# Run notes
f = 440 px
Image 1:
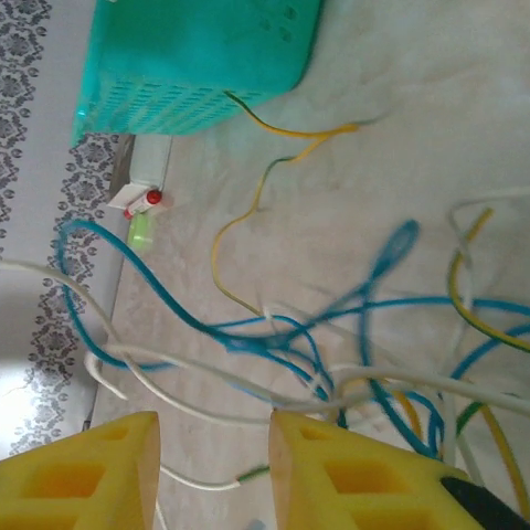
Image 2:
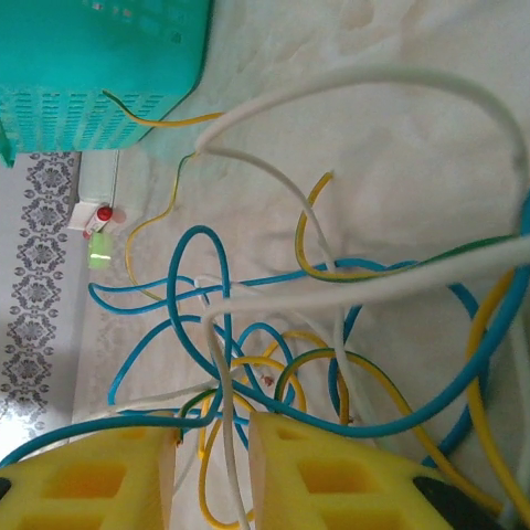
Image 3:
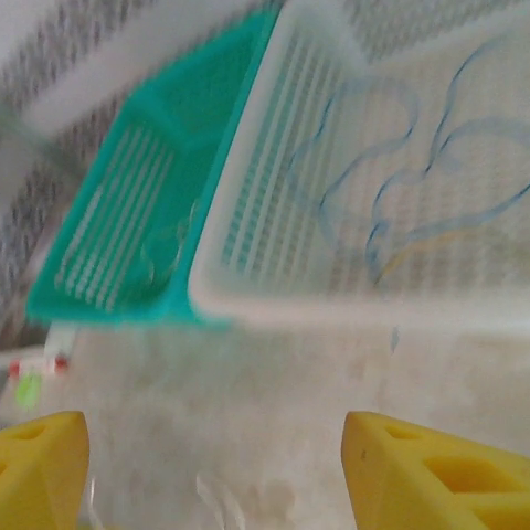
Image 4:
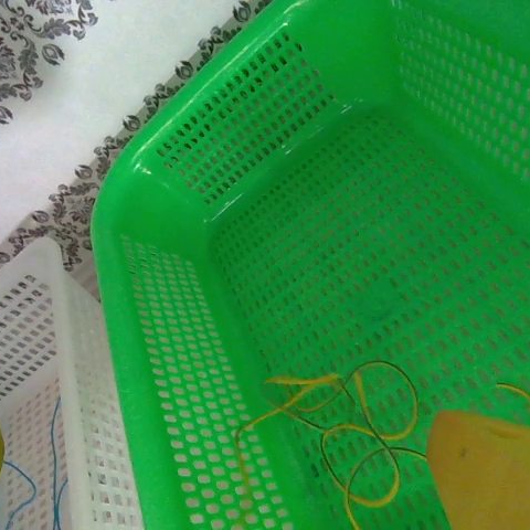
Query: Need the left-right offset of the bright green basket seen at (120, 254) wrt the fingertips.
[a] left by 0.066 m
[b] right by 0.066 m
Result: a
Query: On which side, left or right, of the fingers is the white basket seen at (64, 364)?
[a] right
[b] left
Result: b
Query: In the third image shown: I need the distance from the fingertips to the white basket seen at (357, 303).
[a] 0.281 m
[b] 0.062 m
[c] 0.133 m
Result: c
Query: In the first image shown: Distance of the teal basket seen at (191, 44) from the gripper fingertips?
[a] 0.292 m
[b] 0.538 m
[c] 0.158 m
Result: c
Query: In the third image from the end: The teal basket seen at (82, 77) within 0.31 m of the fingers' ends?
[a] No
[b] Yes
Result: b
